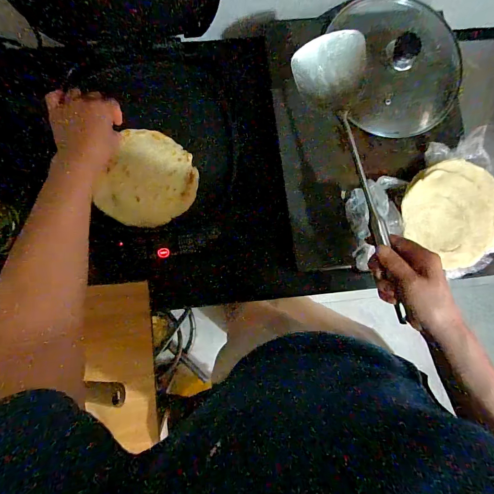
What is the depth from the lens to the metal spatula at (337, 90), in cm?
40.9
